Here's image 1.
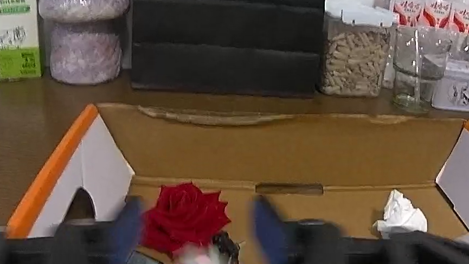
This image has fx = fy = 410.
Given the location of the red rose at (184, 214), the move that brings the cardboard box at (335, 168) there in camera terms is 12.5 centimeters to the left, 1.6 centimeters down and 7.5 centimeters back.
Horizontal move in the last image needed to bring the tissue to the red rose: left.
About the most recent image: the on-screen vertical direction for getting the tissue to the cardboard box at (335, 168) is up
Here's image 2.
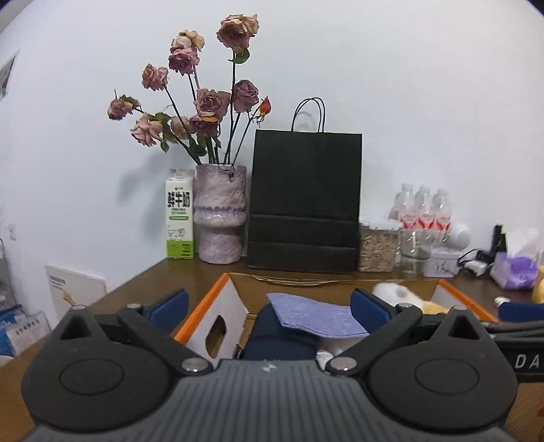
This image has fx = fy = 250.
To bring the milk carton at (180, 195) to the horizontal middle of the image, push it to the right.
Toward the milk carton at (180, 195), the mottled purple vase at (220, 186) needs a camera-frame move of 11.2 centimeters to the left, 1.4 centimeters down and 4.1 centimeters forward.
